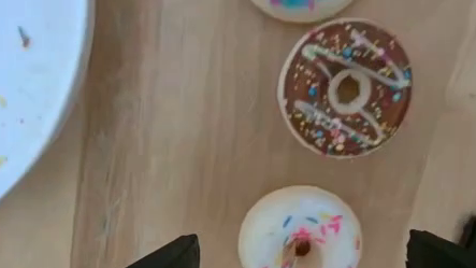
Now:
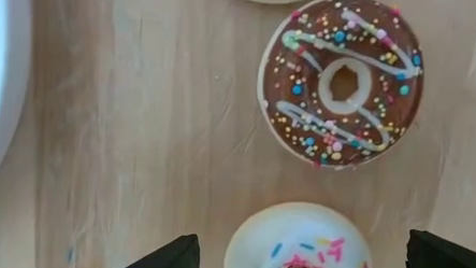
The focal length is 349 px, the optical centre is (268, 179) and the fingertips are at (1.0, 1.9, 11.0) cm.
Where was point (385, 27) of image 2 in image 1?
[384, 47]
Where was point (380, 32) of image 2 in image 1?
[380, 51]
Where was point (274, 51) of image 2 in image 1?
[295, 60]
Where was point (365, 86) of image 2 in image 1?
[365, 93]
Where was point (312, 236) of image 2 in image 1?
[316, 211]
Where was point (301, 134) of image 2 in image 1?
[312, 127]
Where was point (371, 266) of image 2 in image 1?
[362, 242]
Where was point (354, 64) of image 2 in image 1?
[357, 74]
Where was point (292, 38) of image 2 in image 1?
[310, 50]
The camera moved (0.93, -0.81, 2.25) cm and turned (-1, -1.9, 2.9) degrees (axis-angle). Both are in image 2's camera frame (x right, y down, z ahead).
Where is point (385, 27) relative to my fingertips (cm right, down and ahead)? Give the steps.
In image 1: (384, 47)
Lens distortion: small
Without the rotation = (384, 47) rotated by (1, 1.9, -2.9) degrees = (391, 32)
Shift in x = 391 - 385 = 6 px, too small to triangulate
Estimated depth ≈ 9.1 cm
Right of the camera = (x - centre x) × depth / focal length = (385 - 268) × 9.1 / 349 = 3.1 cm
Down from the camera = (y - centre y) × depth / focal length = (27 - 179) × 9.1 / 349 = -4.0 cm
Offset = (right, down, depth) - fingertips = (3.1, -4.0, 9.1) - (1.0, 1.9, 11.0) = (2.1, -5.9, -1.9) cm
Between the fingers? no
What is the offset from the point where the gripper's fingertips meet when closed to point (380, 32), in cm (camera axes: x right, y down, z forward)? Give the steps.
In image 1: (380, 51)
Lens distortion: small
Without the rotation = (380, 51) rotated by (1, 1.9, -2.9) degrees = (387, 37)
Shift in x = 387 - 380 = 7 px, too small to triangulate
Estimated depth ≈ 9.1 cm
Right of the camera = (x - centre x) × depth / focal length = (380 - 268) × 9.1 / 349 = 2.9 cm
Down from the camera = (y - centre y) × depth / focal length = (32 - 179) × 9.1 / 349 = -3.8 cm
Offset = (right, down, depth) - fingertips = (2.9, -3.8, 9.1) - (1.0, 1.9, 11.0) = (1.9, -5.7, -1.9) cm
Between the fingers? no
